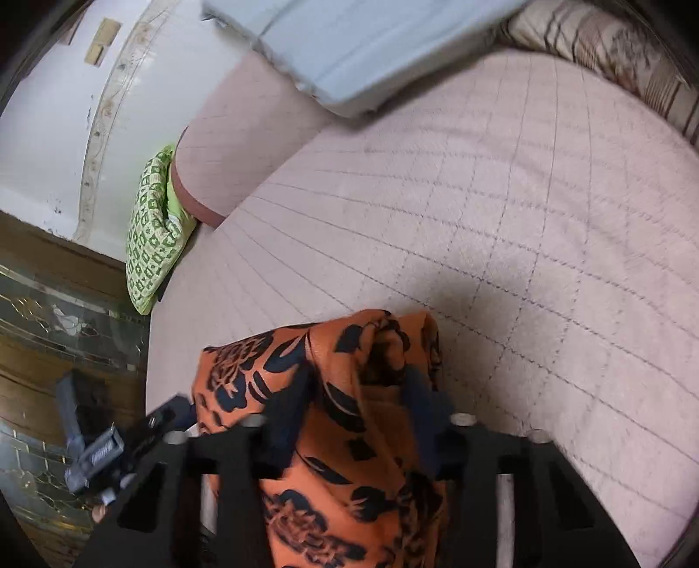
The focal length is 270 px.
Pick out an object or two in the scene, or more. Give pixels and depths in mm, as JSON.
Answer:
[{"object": "orange garment", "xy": [341, 415], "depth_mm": 100}, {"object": "green patterned cushion", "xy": [153, 227], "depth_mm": 544}, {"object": "pink cover", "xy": [481, 197], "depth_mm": 186}]

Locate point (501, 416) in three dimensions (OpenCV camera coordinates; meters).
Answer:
(0.089, 0.074, 0.134)

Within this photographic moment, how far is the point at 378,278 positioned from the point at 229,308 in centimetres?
26.3

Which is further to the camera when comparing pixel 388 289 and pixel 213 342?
pixel 213 342

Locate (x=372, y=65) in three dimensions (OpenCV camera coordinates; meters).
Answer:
(0.019, -0.232, 0.203)

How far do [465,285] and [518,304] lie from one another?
0.040 metres

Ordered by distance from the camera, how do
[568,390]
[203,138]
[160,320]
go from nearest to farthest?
[568,390]
[203,138]
[160,320]

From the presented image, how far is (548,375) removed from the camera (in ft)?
0.402

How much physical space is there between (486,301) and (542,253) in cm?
5.1

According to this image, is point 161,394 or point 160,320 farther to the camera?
point 160,320

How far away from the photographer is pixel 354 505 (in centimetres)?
8.4

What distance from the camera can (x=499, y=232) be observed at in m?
0.169

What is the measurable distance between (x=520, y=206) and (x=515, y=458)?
16.8 cm

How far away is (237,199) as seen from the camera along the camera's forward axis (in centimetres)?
50.9

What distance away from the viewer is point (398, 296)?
0.690ft

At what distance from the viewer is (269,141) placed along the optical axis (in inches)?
16.05

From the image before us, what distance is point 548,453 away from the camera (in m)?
0.057

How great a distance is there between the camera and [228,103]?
362 millimetres
